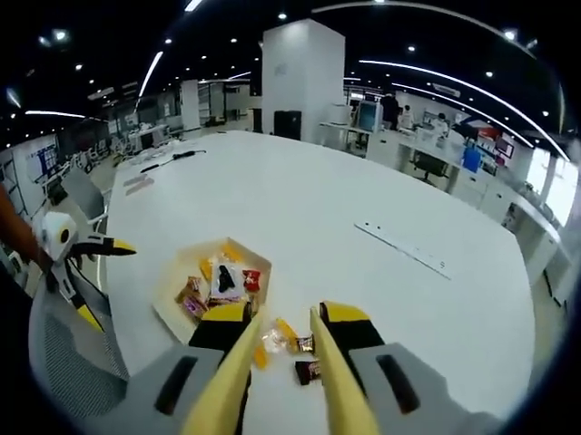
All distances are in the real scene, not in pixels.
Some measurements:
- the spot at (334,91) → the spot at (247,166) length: 290.0 centimetres
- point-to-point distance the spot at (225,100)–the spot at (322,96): 445.1 centimetres
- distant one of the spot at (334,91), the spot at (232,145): the spot at (334,91)
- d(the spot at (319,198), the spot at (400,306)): 39.0 centimetres
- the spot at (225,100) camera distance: 539.5 centimetres
